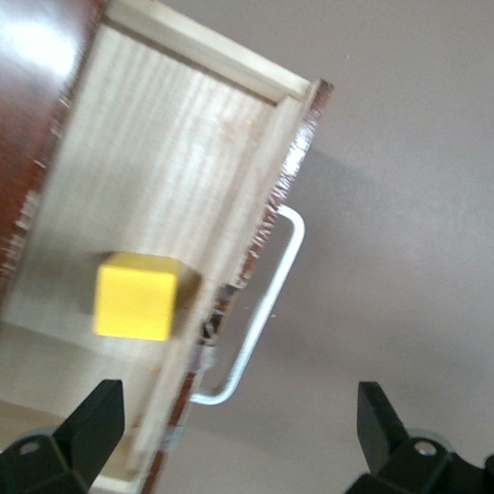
Measured along the approach axis, the fingertips are short of the drawer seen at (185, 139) by 14.5 cm.
The gap between the jaw tips and the yellow block is about 13.0 cm.
The planar move that aligns the end effector with the drawer is 5.0 cm to the left and 13.4 cm up.
